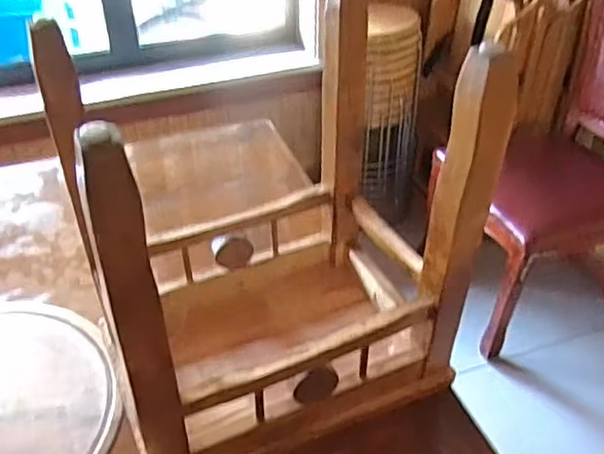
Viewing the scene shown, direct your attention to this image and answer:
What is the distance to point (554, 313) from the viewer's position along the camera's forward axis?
6.204ft

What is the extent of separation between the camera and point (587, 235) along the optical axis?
1.841 m

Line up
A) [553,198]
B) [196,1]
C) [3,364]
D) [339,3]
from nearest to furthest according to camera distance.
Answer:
[339,3], [3,364], [553,198], [196,1]

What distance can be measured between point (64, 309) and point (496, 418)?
4.221 feet

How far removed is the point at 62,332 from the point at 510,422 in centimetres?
132.0

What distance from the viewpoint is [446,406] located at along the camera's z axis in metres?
0.751

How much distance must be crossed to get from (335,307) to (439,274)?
0.907 feet

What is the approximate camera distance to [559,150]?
6.247 feet

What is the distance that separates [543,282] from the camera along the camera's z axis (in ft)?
6.216

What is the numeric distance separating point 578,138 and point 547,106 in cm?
13.2

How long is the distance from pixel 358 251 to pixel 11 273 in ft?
1.820

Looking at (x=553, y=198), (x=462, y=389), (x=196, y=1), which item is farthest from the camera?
(x=196, y=1)

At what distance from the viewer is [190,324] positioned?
2.738 feet

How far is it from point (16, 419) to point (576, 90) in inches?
67.15

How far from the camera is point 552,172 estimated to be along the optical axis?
1.924m

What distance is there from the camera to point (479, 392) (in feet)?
5.731

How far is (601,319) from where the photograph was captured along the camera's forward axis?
1.856 meters

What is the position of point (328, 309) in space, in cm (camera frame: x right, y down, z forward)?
(3.8, 12.1, 89.6)

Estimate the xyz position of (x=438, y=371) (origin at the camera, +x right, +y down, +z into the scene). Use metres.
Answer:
(0.168, 0.177, 0.748)

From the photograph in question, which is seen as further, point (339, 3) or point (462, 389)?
point (462, 389)

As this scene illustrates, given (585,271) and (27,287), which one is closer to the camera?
(27,287)

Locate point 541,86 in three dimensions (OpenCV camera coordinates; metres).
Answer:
(0.706, -0.412, 1.854)

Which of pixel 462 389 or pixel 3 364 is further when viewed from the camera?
pixel 462 389
